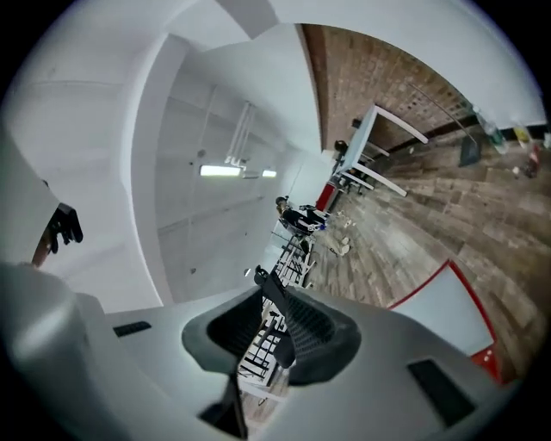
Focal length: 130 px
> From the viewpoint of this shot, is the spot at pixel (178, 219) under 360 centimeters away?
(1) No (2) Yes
(2)
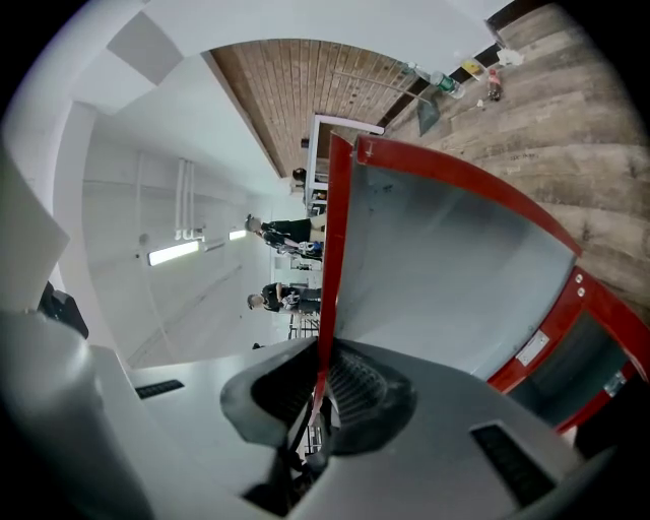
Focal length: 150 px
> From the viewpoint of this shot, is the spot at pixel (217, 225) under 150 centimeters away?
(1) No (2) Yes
(1)
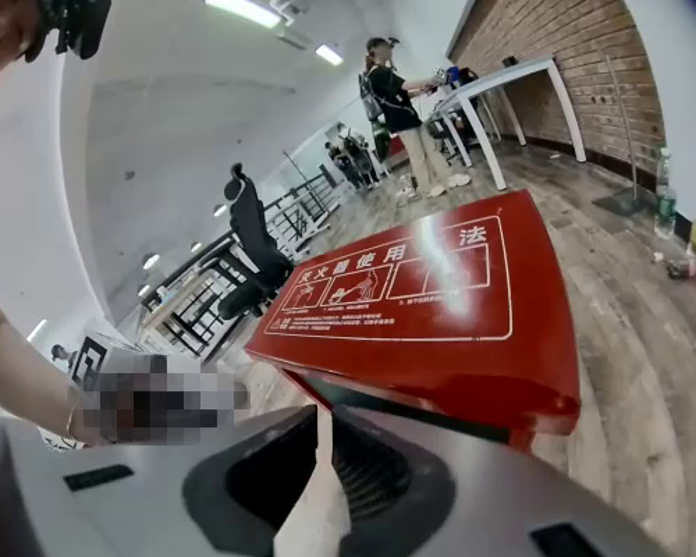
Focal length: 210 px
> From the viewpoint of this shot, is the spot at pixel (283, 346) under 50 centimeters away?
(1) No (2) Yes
(2)
